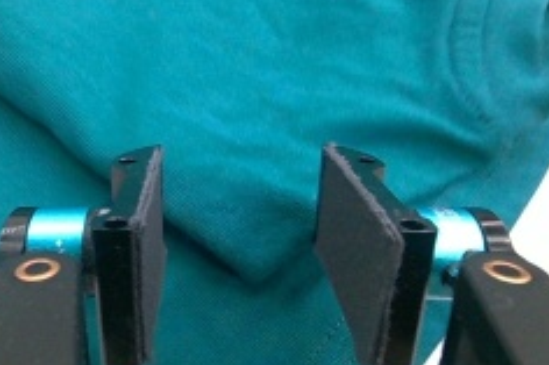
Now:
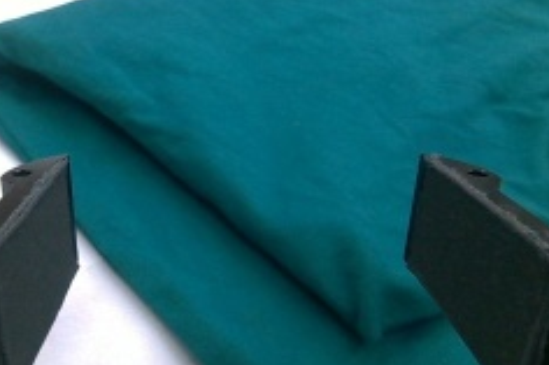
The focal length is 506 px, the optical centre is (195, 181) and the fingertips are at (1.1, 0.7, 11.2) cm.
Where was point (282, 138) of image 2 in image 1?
[134, 33]
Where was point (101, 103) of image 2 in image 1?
out of view
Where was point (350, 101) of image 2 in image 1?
out of view
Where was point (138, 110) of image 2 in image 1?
out of view
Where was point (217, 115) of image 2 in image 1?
[48, 5]
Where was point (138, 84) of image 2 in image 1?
out of view
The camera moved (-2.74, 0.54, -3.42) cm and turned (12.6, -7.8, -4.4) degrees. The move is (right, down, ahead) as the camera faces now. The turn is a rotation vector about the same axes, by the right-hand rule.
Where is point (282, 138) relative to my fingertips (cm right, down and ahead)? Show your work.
Match in image 1: (134, 33)
Lens distortion: small
Corrected for the turn = (134, 33) rotated by (-12.6, 7.8, 4.4) degrees = (211, 147)
Parallax in x = 211 - 282 = -71 px
Pixels from centre = 211 - 195 = 16 px
Depth = (focal length * move right - pixels from centre * move ahead) / parallax = (506 * (-2.74) - 16 * (-3.42)) / (-71) = (-1386.44 - (-54.72)) / (-71) = -1331.72 / (-71) = 18.8 cm
Right of the camera = (x - centre x) * depth / focal length = (282 - 195) * 18.8 / 506 = 3.2 cm
Down from the camera = (y - centre y) * depth / focal length = (138 - 181) * 18.8 / 506 = -1.6 cm
Offset = (right, down, depth) - fingertips = (3.2, -1.6, 18.8) - (1.1, 0.7, 11.2) = (2.1, -2.3, 7.6) cm
Would the fingertips close on that exact spot? no
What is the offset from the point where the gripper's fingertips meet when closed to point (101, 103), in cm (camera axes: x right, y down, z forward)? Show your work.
Match in image 1: out of view, so can't triangulate
Depth ~ 18.4 cm
Right of the camera = (x - centre x) * depth / focal length = (101 - 195) * 18.4 / 506 = -3.4 cm
Down from the camera = (y - centre y) * depth / focal length = (103 - 181) * 18.4 / 506 = -2.8 cm
Offset = (right, down, depth) - fingertips = (-3.4, -2.8, 18.4) - (1.1, 0.7, 11.2) = (-4.5, -3.5, 7.2) cm
Would the fingertips close on that exact spot? no
